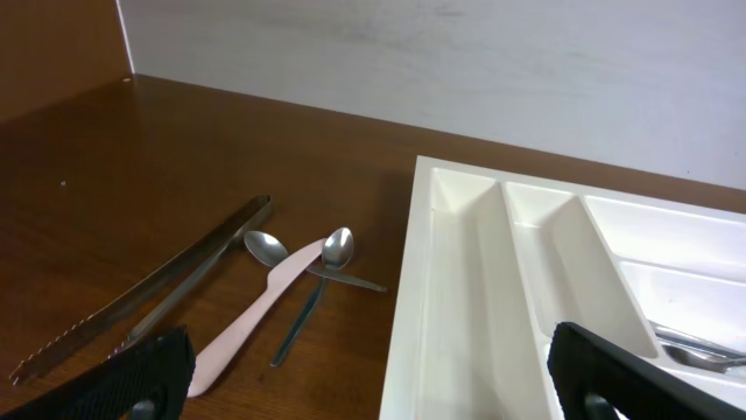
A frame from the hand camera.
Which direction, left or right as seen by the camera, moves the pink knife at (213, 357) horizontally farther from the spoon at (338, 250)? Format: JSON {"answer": "left"}
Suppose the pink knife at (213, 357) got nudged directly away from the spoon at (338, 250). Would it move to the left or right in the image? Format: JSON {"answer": "left"}
